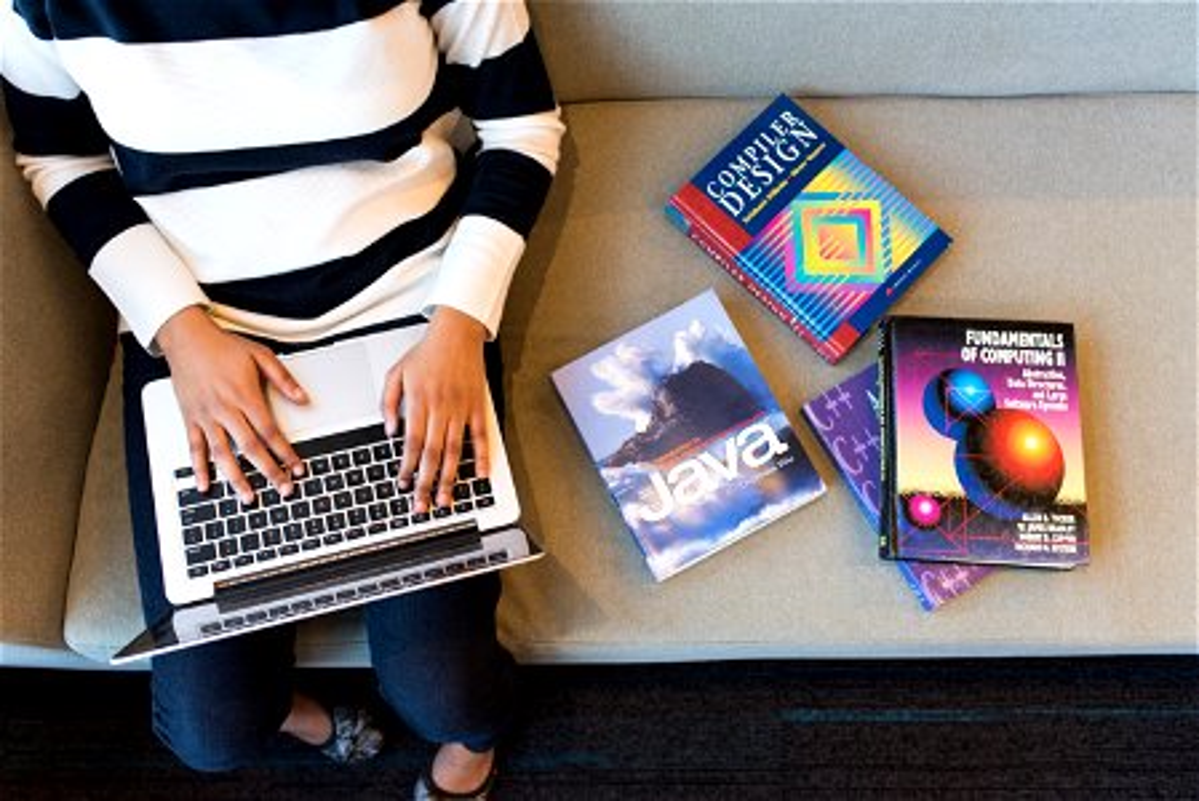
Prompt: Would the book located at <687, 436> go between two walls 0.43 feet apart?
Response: No

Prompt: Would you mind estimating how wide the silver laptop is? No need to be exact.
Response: ~1 foot

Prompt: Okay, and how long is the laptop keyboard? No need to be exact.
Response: ~1 foot

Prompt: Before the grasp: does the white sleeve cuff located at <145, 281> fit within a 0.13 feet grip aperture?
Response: No

